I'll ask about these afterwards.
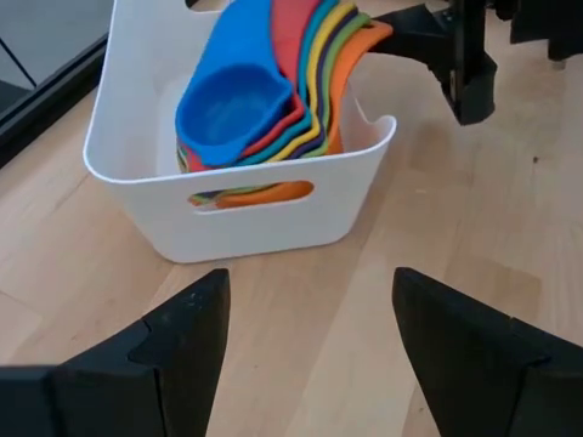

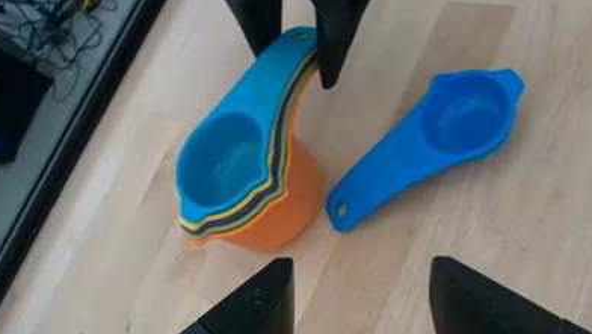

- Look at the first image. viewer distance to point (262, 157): 18.7cm
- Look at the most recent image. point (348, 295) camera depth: 28.3cm
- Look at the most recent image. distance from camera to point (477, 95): 27.7cm
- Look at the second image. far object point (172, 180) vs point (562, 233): point (172, 180)
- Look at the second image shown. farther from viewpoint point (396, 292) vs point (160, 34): point (160, 34)
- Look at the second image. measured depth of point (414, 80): 31.9cm
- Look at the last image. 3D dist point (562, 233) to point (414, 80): 13.4cm
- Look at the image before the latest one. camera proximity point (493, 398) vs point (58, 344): point (493, 398)
